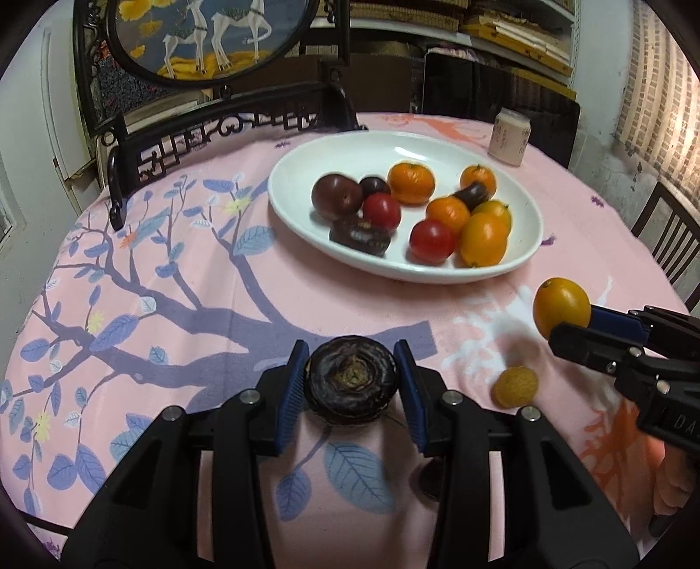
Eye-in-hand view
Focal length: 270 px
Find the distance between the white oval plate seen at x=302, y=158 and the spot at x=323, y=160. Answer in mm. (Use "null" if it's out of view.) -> Approximately 27 millimeters
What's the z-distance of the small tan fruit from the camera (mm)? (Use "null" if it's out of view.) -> Approximately 116 millimeters
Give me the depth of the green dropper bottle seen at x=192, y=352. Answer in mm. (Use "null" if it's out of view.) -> null
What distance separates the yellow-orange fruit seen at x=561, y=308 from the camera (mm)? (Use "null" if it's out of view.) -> Approximately 105 millimeters
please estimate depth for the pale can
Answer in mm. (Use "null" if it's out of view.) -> Approximately 335 millimeters
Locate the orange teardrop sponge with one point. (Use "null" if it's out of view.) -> null
